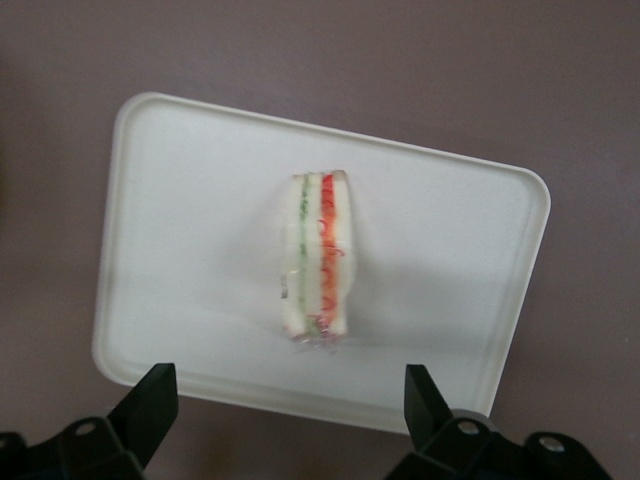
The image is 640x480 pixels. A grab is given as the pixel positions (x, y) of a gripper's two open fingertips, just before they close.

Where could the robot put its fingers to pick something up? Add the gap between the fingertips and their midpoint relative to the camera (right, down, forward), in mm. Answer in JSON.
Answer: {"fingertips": [[271, 254], [363, 254]], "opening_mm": 77, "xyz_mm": [-4, 8, 324]}

